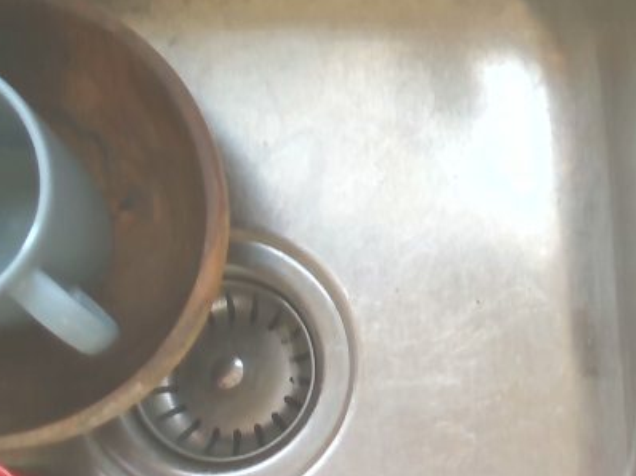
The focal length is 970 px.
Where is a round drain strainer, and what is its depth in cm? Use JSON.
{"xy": [234, 400], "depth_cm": 40.1}
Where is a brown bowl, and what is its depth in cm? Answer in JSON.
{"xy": [85, 72], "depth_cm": 38.2}
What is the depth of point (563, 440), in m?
0.399
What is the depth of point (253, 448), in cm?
39.8
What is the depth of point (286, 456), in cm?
39.5
